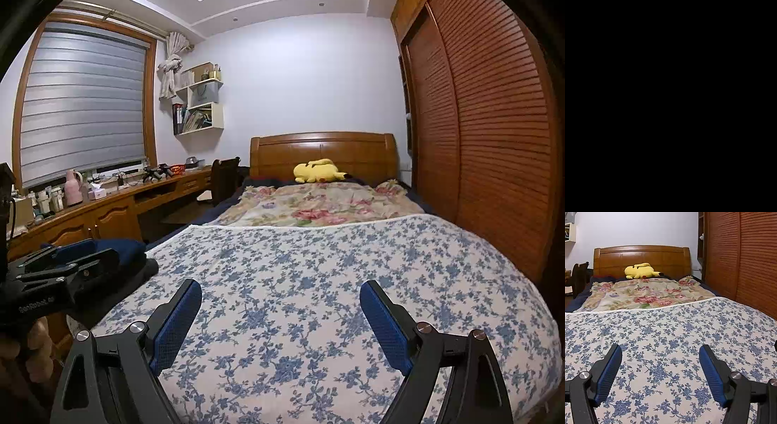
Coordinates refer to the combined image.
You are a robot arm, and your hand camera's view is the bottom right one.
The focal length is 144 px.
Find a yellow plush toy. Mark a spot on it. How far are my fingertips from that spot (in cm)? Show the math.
Where the fingertips would meet: pixel (659, 349), depth ~ 13.1 cm
Yellow plush toy: pixel (640, 270), depth ~ 178.0 cm
Ahead = object depth - fingertip depth = 178.0 - 13.1 = 164.9 cm
Right of the fingertips ~ -24.7 cm
Down from the fingertips ~ -57.3 cm
Distance = sqrt(ahead**2 + right**2 + down**2) = sqrt(164.9**2 + (-24.7)**2 + (-57.3)**2) = 176.3 cm
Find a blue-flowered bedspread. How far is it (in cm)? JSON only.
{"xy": [664, 332], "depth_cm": 70.1}
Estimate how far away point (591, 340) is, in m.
0.594
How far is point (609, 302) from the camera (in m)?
1.104
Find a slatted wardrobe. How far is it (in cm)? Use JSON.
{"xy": [756, 244], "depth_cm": 84.9}
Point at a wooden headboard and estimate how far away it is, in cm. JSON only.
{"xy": [640, 256], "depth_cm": 189.8}
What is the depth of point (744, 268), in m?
1.060
